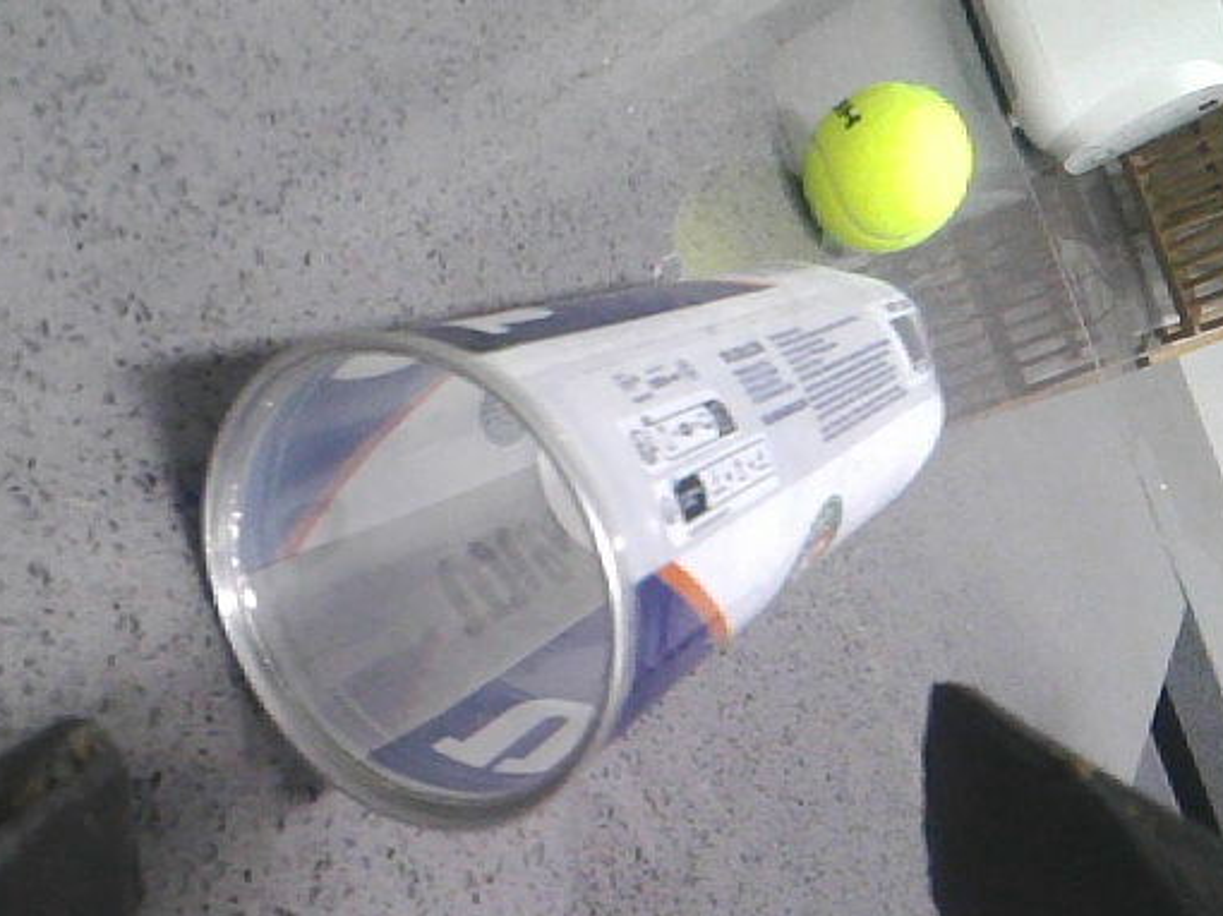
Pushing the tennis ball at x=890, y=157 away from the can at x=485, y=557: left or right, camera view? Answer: Right
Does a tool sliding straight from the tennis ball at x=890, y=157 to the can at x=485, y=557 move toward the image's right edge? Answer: No
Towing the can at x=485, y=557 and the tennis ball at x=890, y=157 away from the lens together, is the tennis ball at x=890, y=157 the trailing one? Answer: No
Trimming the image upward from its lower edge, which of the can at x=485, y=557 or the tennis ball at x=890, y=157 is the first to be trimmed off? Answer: The can
